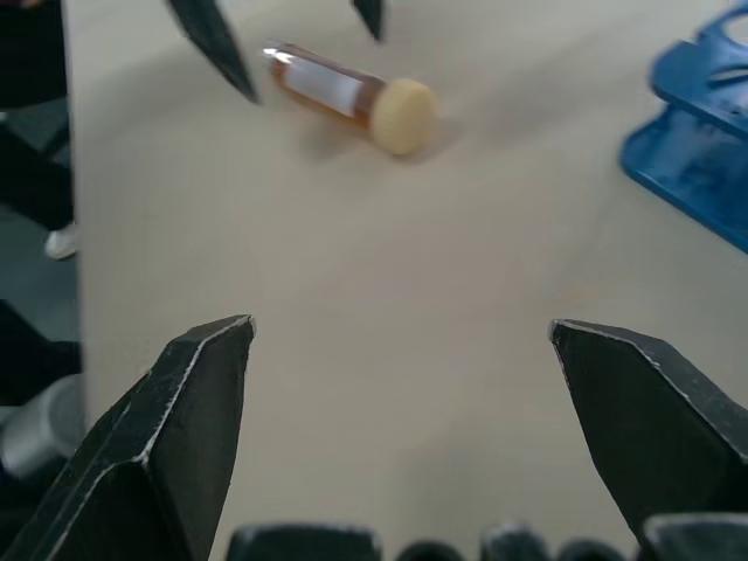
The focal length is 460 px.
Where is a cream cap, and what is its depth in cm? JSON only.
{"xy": [403, 116], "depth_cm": 21.8}
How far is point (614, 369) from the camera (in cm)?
7.9
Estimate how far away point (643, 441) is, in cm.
7.1
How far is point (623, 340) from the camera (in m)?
0.077
